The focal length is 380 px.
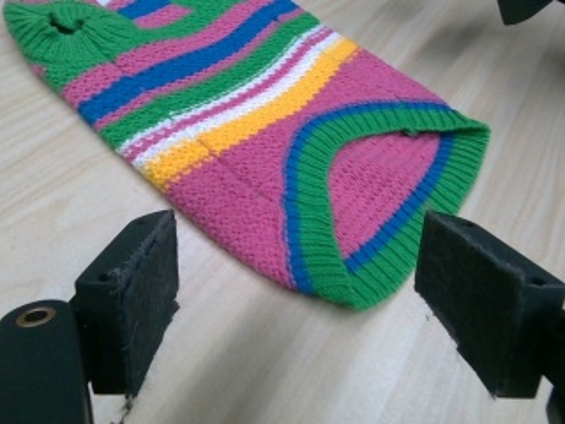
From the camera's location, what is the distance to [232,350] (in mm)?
142

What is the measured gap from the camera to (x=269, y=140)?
190 mm

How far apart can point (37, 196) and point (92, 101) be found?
55mm

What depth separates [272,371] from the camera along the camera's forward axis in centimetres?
14.1

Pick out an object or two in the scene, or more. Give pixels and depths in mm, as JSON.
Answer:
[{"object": "green-edged hem", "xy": [385, 265], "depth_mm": 170}]

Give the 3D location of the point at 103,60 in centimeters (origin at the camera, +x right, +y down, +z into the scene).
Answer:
(-9.4, -7.9, 19.6)

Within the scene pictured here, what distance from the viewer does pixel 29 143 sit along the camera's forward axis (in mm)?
171

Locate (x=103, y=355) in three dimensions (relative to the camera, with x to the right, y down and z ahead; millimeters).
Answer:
(-33, 26, 68)

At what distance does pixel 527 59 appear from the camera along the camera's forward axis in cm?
29.5

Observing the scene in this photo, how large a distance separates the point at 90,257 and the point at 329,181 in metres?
0.112

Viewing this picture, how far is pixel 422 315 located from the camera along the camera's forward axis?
0.166m

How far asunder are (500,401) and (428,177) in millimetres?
104

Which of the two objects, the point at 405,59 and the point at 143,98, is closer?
the point at 143,98

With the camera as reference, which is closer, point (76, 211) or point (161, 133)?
point (76, 211)

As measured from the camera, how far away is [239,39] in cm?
22.9

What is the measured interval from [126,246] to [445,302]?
0.242ft

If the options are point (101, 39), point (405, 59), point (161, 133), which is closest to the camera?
point (161, 133)

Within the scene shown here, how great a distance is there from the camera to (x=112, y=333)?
2.64 inches
